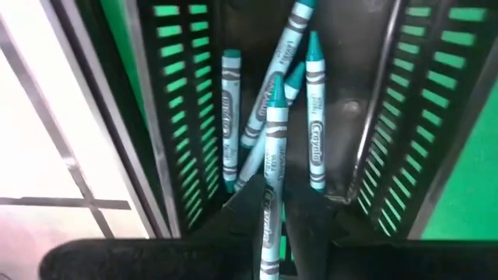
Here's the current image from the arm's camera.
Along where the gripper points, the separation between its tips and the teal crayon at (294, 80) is 3 centimetres.
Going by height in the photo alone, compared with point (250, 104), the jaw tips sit lower.
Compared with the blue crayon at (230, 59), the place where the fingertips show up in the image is lower.
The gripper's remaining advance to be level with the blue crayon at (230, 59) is 3 centimetres.
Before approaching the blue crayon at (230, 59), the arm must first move 2 centimetres to the left and 5 centimetres up.
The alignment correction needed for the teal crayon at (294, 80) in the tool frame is 1 centimetre to the right and 4 centimetres up.
